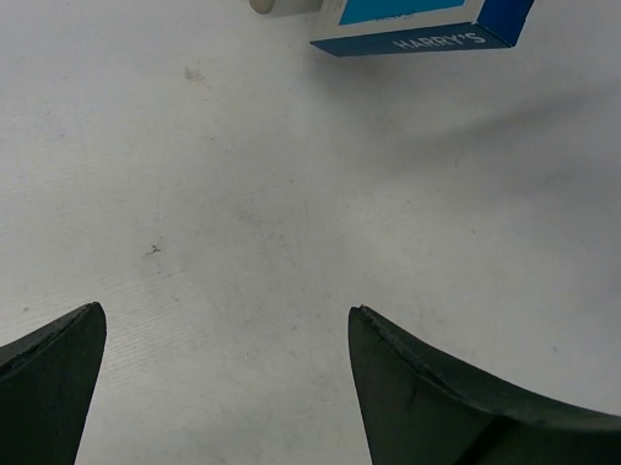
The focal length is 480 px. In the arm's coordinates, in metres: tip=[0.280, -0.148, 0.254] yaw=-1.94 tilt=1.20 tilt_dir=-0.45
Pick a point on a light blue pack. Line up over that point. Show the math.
Light blue pack: pixel (387, 6)
Where the gripper would land: (174, 371)
Error right in the image ≈ 0.116 m
Error up in the image ≈ 0.228 m
Image right, in the arm's axes = (cos(yaw), sin(yaw)) = (cos(-1.94), sin(-1.94)) = (-0.361, -0.933)
Image up, in the arm's axes = (-sin(yaw), cos(yaw)) = (0.933, -0.361)
Move = error right × image right + error up × image up = 0.116 × (-0.361, -0.933) + 0.228 × (0.933, -0.361) = (0.171, -0.191) m
New position = tip + move = (0.280, -0.148) + (0.171, -0.191) = (0.451, -0.339) m
Distance to move = √(0.171² + (-0.191)²) = 0.256 m
Lined up already (within 0.02 m)? 0.256 ≥ 0.02, so no
